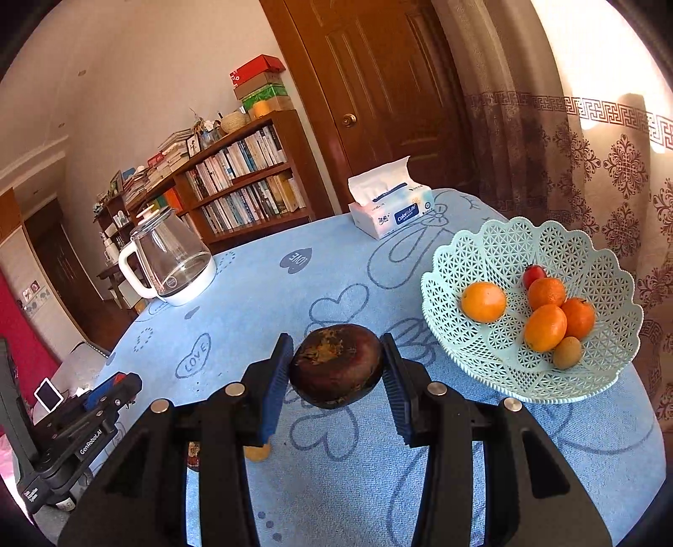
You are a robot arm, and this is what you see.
Operator: Is the dark brown round fruit at (337, 370) more than 2 cm in width?
Robot: yes
Operator: farther from camera: the small orange fruit at (258, 452) or the pale green lattice basket?
Robot: the pale green lattice basket
Operator: The red fruit at (533, 274) is how far from the camera?
Robot: roughly 21 cm
